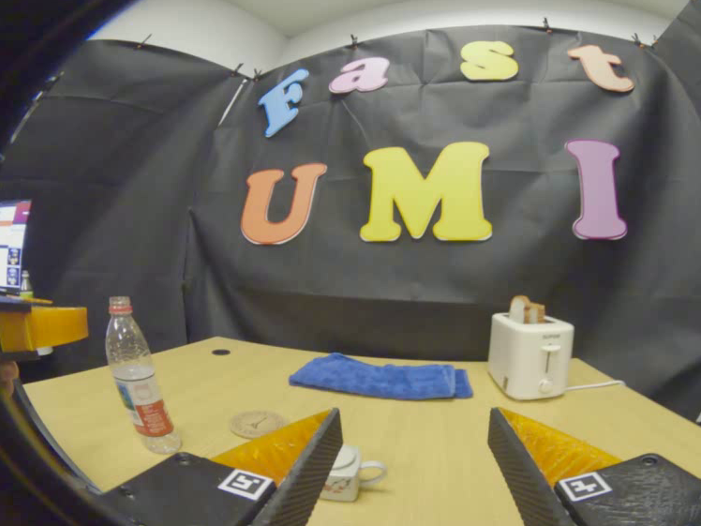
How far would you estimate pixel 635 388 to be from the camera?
44.2cm

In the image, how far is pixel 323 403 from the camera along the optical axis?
50.2 cm

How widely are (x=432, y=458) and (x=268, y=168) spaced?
1.110 metres

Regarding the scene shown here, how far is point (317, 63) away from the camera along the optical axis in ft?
3.745

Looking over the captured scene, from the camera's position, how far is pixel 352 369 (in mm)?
637

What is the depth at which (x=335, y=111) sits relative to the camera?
0.996m

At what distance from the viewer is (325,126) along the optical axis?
1.001 metres

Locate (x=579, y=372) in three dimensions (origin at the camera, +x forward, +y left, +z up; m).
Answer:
(0.503, -0.515, -0.290)

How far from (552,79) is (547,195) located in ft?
1.756

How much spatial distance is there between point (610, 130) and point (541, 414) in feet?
2.758

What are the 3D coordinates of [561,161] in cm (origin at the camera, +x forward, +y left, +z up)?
(60.7, -53.1, 31.9)

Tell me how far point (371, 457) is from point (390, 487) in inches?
2.75

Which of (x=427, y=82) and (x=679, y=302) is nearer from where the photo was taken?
(x=679, y=302)

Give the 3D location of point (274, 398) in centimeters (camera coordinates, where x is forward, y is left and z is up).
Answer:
(51.3, 16.0, -28.6)

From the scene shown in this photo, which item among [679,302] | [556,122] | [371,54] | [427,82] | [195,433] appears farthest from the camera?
[371,54]

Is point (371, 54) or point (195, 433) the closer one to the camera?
point (195, 433)

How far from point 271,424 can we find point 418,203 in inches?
26.67

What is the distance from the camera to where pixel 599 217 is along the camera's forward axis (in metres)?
0.532

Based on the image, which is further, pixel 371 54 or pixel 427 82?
pixel 371 54

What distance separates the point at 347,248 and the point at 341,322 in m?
0.231

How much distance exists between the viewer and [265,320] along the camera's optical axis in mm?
944

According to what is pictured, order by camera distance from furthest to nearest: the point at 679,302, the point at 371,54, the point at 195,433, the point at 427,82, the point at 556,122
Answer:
the point at 371,54 > the point at 427,82 > the point at 556,122 > the point at 679,302 > the point at 195,433

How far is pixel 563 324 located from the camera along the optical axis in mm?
430
